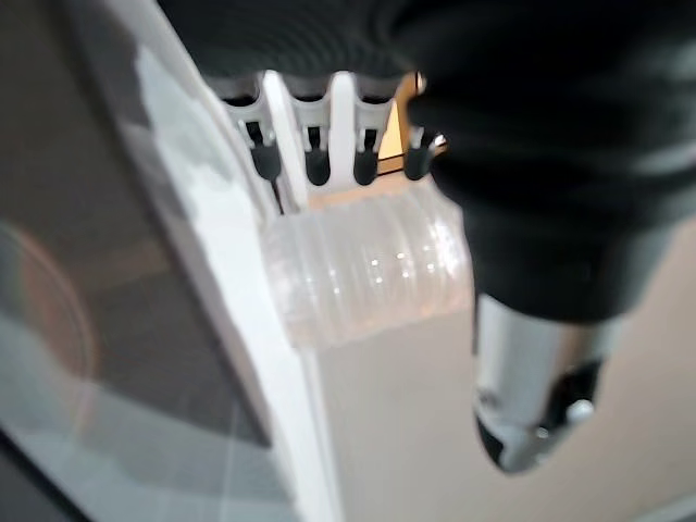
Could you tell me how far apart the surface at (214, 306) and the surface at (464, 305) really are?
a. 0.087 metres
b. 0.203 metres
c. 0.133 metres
a

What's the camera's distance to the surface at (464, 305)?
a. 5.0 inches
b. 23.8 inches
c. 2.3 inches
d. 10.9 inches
a

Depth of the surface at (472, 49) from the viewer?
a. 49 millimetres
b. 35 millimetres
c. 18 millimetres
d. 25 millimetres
a

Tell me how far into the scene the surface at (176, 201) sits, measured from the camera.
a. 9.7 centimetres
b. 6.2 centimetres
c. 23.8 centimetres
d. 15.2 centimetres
a

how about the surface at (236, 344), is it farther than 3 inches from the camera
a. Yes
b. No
a

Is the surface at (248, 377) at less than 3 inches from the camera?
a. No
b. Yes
a

